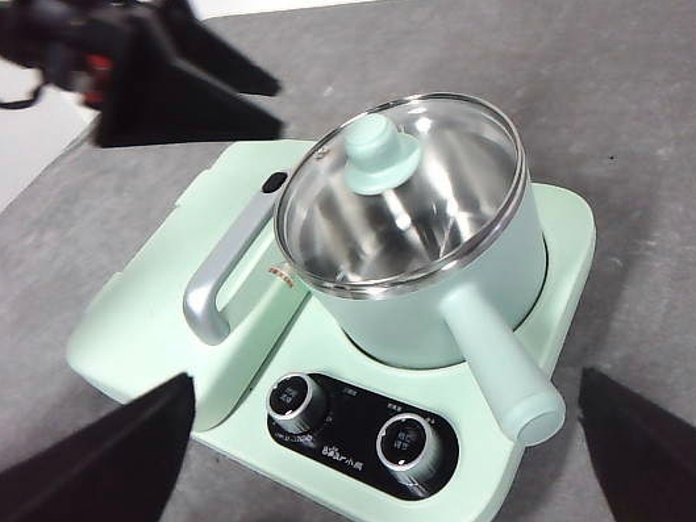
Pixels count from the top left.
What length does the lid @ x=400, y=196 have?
About 14.9 centimeters.
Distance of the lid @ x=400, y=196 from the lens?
About 32.9 centimeters.
